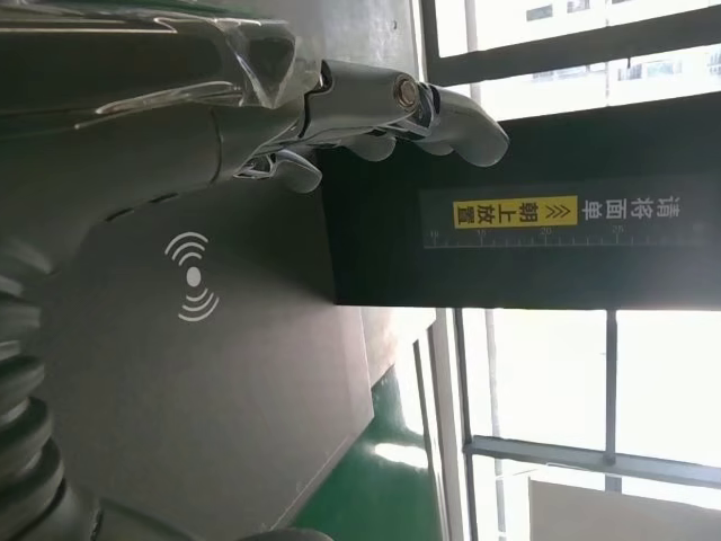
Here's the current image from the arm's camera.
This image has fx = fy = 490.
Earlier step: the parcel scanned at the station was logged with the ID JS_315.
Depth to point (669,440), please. I'd estimate 8.4 ft.
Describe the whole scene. A grey robotic hand reaches in from the left over a flat grey surface marked with a signal symbol. Beside it is a dark panel with Chinese text and a ruler-like scale, and bright windows and a shiny floor are visible behind. The view appears turned on its side.
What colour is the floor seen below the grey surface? Green.
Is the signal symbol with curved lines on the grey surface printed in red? No, it's white.
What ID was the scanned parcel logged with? The scanned parcel was logged with the ID JS_315.
